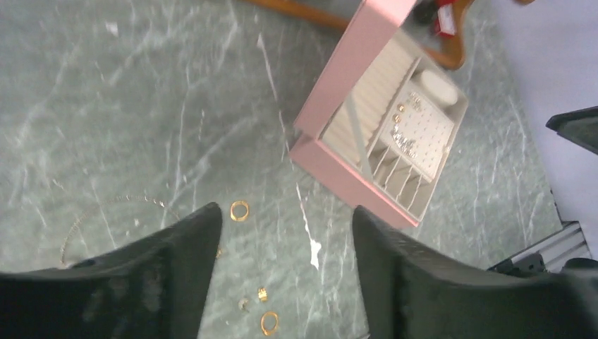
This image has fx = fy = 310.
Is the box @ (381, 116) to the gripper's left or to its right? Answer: Right
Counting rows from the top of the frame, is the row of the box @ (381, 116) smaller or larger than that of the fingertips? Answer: Smaller
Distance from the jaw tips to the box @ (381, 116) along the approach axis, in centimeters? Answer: 22.6 centimeters
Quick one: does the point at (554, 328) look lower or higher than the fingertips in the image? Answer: Lower
